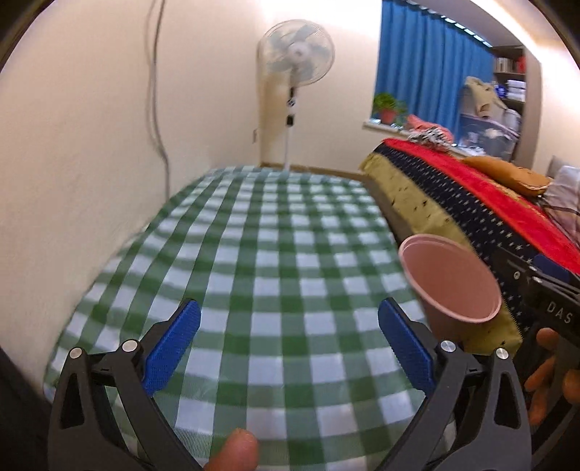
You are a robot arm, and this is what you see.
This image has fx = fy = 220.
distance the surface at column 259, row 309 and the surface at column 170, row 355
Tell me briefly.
18 cm or so.
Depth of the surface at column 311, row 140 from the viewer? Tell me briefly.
Roughly 152 cm.
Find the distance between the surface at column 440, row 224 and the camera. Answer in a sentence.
I'd estimate 52 cm.
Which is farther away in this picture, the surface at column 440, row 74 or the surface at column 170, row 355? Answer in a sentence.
The surface at column 440, row 74 is the more distant one.
